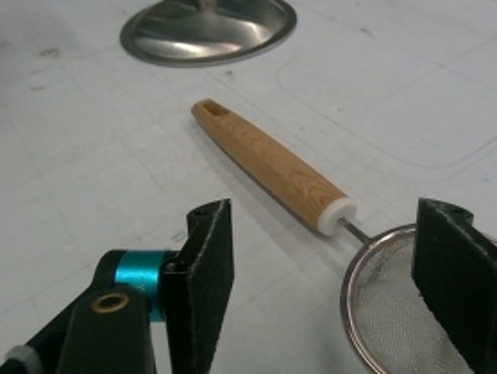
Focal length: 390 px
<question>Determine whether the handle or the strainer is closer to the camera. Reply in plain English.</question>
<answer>Looking at the handle and the strainer, what sits nearer the lens is the strainer.</answer>
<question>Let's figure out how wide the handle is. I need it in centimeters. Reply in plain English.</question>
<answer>Side to side, the width of the handle is about 2.0 centimeters.</answer>
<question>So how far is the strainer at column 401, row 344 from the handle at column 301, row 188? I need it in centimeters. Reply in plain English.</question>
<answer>The strainer at column 401, row 344 and the handle at column 301, row 188 sit about 7.3 centimeters from each other.</answer>
